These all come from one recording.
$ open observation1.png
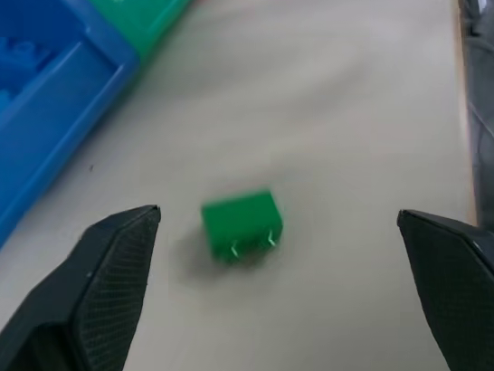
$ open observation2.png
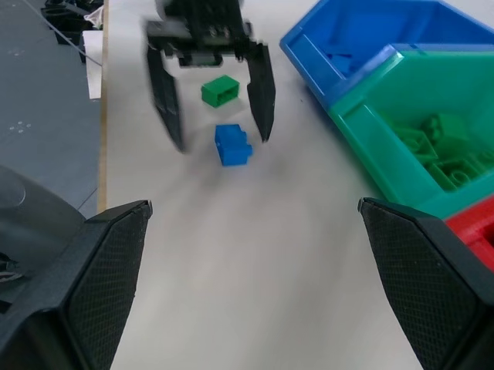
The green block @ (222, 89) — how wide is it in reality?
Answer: 0.9 inches.
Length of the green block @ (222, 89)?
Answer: 1.5 inches.
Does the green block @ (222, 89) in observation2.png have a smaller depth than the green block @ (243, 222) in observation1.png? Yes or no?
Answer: No.
